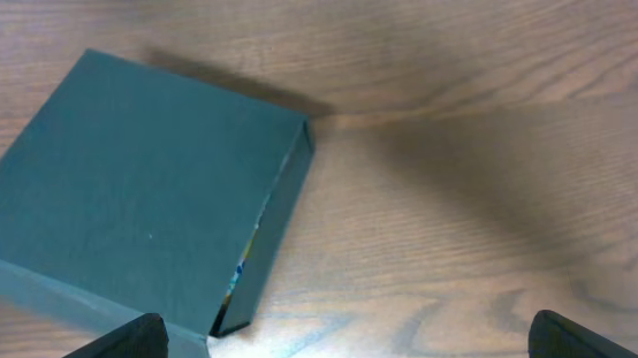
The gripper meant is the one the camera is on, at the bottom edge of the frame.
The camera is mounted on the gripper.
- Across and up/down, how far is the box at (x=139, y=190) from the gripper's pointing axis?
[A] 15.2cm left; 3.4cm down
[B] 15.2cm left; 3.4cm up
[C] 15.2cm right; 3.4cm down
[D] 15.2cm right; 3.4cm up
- [A] 15.2cm left; 3.4cm down
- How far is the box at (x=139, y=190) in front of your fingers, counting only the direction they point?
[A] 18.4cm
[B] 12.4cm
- [A] 18.4cm
